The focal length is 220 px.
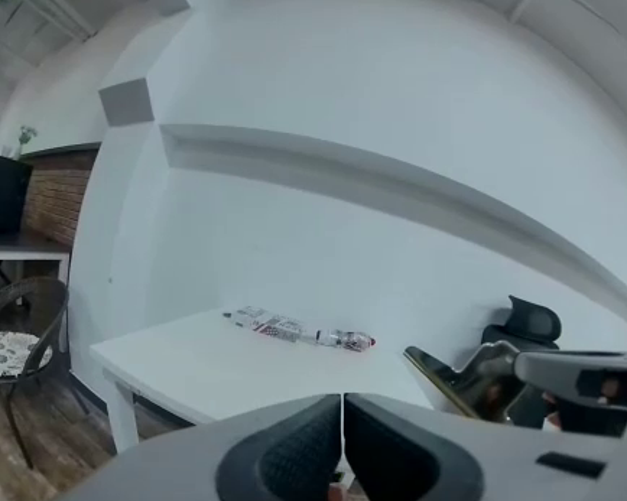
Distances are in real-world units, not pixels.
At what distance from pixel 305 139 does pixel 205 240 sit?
608 mm

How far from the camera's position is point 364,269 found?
87.0 cm

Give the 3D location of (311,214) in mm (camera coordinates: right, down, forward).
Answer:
(-10, -152, 917)

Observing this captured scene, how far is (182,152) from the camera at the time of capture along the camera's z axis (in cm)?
102.8

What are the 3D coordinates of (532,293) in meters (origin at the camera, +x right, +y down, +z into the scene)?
(1.080, 0.179, 0.758)

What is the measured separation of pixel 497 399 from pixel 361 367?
0.562 meters

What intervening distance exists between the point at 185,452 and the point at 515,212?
111.4cm

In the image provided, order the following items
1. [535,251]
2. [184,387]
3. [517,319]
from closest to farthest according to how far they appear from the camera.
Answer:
[184,387], [517,319], [535,251]

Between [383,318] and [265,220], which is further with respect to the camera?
[265,220]

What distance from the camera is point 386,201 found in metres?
0.886

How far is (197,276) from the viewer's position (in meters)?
0.954

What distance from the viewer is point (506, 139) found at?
0.695 meters

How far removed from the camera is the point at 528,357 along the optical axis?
11.6cm

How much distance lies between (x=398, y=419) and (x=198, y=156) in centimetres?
124.5

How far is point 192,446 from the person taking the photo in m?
0.048

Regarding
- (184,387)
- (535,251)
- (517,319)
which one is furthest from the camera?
(535,251)

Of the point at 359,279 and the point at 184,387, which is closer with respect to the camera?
the point at 184,387

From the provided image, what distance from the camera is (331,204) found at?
911mm

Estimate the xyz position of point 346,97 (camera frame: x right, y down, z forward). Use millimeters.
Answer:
(114, -610, 784)

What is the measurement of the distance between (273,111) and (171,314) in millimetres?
1013

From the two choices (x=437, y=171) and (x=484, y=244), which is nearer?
(x=437, y=171)

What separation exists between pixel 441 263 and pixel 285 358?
72.8 centimetres

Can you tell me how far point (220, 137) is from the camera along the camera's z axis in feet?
3.123
